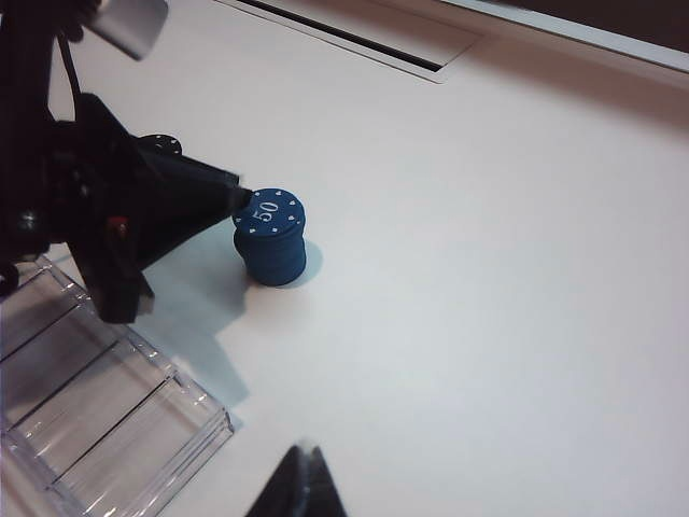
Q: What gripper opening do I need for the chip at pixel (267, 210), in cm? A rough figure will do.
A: I'd estimate 4 centimetres.
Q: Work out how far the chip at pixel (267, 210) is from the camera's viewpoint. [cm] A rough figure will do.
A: Roughly 28 centimetres from the viewpoint.
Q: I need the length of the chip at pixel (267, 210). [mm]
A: close to 60 millimetres
